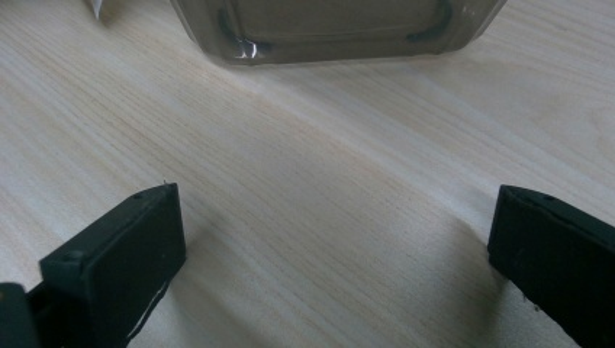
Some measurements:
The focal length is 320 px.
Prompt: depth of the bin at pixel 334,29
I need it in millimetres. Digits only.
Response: 112

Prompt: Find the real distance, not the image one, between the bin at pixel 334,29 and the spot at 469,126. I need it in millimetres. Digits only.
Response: 61

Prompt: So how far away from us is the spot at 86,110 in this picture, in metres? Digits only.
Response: 0.120

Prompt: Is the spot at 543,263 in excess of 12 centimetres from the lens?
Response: no

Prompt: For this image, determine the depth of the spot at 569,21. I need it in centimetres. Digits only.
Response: 14.3

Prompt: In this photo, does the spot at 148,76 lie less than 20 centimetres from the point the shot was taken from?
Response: yes

